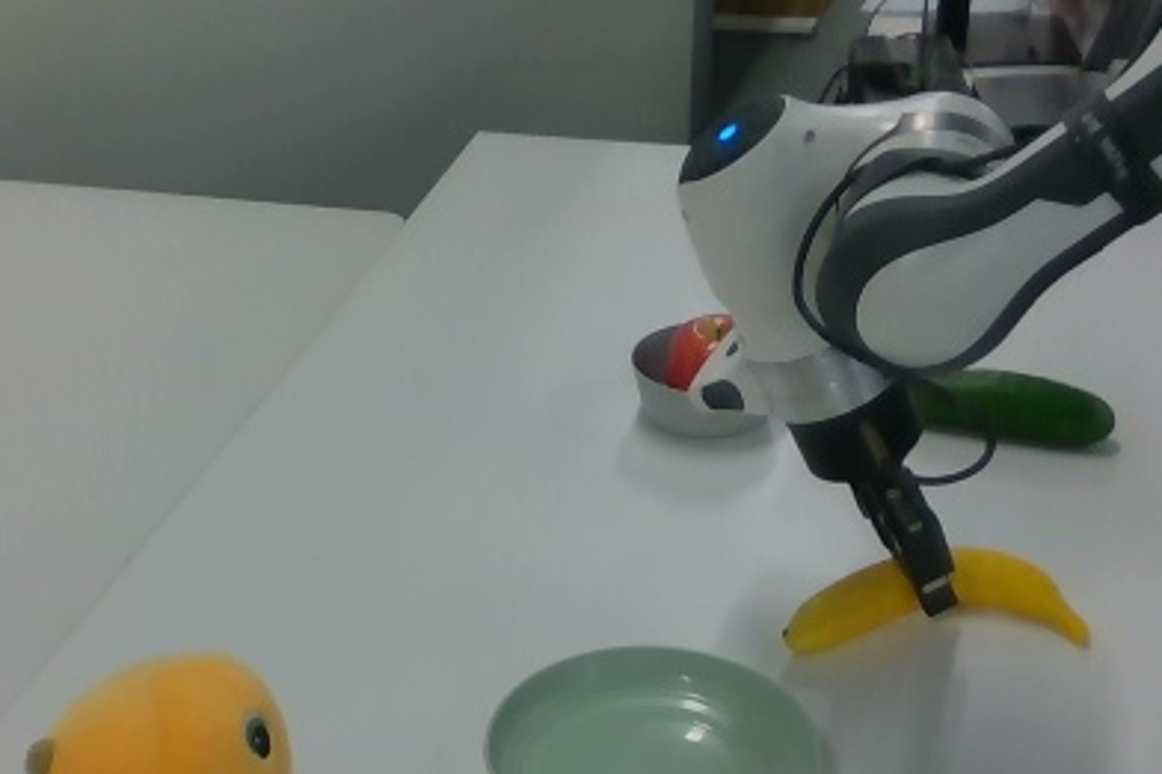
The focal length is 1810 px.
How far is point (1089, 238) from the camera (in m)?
0.890
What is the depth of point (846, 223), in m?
0.952
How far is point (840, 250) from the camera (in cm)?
93.2
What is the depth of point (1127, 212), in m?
0.879
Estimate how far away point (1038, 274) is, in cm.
90.5
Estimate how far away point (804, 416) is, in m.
1.083
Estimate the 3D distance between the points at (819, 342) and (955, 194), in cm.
15.1
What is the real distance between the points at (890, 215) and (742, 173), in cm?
10.1
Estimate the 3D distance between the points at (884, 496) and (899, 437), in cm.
3.8
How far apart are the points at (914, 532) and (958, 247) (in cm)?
23.9
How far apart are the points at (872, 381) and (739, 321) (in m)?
0.086
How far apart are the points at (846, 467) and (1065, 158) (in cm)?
27.3
